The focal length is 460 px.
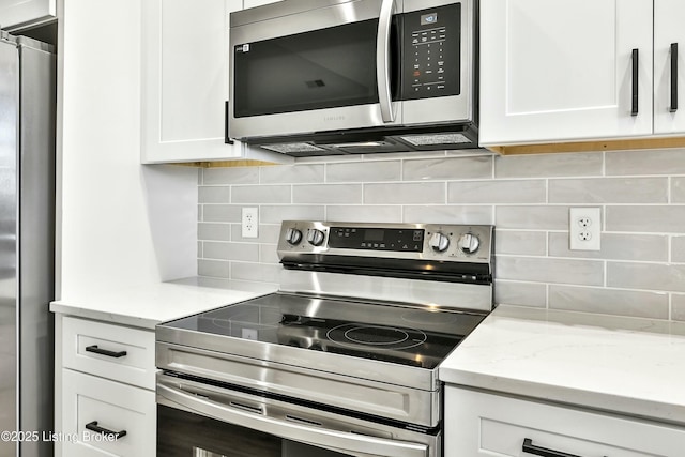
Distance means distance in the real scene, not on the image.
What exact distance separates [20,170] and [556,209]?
1704 mm

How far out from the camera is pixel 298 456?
1064 mm

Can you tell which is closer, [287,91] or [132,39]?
[287,91]

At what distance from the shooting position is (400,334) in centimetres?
122

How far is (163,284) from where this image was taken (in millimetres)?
1854

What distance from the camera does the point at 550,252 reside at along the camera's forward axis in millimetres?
1397

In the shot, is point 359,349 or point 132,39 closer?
point 359,349

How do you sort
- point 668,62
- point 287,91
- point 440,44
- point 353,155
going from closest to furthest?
point 668,62, point 440,44, point 287,91, point 353,155

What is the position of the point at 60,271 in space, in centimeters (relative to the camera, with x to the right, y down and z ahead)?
(-94, 14, 153)

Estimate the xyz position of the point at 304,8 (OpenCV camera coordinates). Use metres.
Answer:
(-0.11, -0.66, 1.37)

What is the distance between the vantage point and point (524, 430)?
0.87m

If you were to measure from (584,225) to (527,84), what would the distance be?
483 mm

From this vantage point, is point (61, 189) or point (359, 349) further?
point (61, 189)

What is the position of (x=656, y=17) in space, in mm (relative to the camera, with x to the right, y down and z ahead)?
(694, -466, 1009)

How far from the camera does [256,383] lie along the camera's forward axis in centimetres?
112

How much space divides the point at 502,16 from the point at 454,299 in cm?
83

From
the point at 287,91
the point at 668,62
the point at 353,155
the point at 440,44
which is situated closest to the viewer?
the point at 668,62

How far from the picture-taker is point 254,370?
3.67 feet

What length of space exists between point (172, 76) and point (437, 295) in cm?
122

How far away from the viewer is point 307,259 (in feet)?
5.63

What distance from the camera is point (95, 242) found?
5.34 feet

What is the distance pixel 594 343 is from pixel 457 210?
1.95 ft

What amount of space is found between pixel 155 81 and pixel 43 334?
98 centimetres
